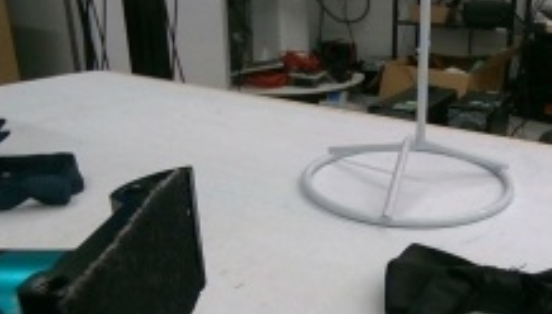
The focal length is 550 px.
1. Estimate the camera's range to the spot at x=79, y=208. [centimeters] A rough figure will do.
34
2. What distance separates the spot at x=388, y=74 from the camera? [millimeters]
2809
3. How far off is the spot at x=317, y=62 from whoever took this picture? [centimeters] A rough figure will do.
322
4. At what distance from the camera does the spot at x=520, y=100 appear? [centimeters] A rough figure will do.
280
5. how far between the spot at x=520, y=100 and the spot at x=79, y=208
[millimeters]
2862
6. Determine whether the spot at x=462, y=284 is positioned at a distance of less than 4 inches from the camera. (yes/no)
No.
